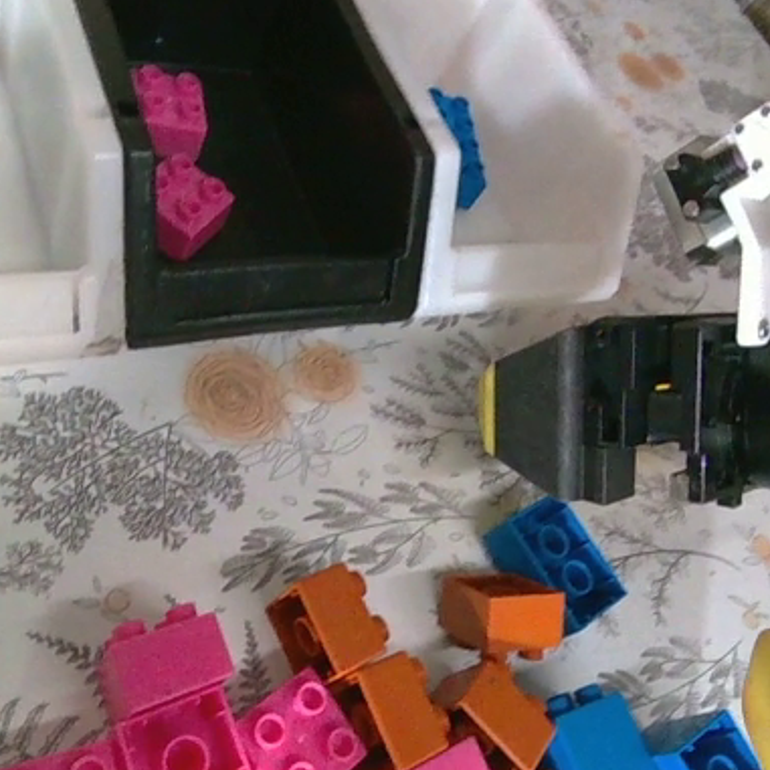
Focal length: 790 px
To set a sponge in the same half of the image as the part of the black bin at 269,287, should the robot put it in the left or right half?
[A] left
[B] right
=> [A] left
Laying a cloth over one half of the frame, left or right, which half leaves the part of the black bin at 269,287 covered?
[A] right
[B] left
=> [B] left
